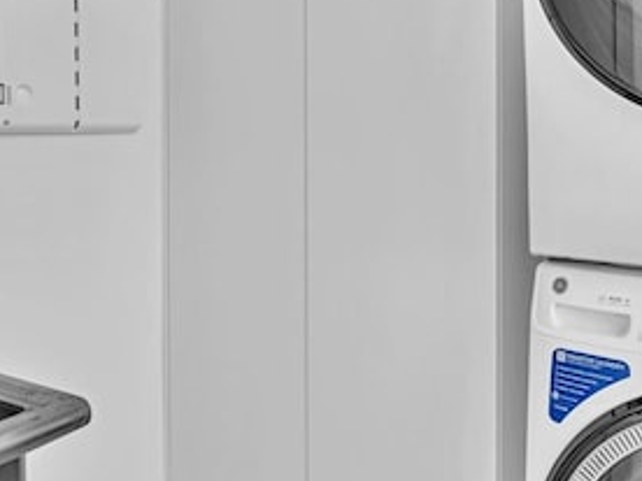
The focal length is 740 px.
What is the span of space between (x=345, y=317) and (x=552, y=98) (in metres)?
0.73

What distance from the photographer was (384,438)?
67.2 inches

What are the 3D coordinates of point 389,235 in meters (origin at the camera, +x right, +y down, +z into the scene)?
(0.15, -0.02, 1.63)

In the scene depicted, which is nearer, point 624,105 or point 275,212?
point 624,105

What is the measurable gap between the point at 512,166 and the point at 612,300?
15.3 inches

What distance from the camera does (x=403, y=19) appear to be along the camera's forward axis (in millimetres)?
1541

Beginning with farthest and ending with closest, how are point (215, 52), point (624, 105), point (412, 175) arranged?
point (215, 52) → point (412, 175) → point (624, 105)

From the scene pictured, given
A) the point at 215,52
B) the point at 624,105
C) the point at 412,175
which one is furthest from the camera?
the point at 215,52

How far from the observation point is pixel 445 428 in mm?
1608

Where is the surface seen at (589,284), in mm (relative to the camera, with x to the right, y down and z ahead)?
(459, 71, 1259)

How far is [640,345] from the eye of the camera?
3.86 feet

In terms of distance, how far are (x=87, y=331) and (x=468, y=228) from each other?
98 cm

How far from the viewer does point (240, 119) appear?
1.85 meters

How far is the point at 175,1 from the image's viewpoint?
6.36 feet

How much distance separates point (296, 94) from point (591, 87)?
2.44 ft

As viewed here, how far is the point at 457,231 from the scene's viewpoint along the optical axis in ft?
5.02

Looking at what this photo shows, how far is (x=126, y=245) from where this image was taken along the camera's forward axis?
197 cm

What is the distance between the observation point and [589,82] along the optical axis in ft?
3.95

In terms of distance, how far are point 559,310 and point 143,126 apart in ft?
3.89

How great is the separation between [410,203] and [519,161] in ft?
0.81

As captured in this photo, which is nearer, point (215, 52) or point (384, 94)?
point (384, 94)

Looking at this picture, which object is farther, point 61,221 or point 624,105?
point 61,221

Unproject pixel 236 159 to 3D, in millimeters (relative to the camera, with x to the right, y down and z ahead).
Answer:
(-213, -212, 1874)
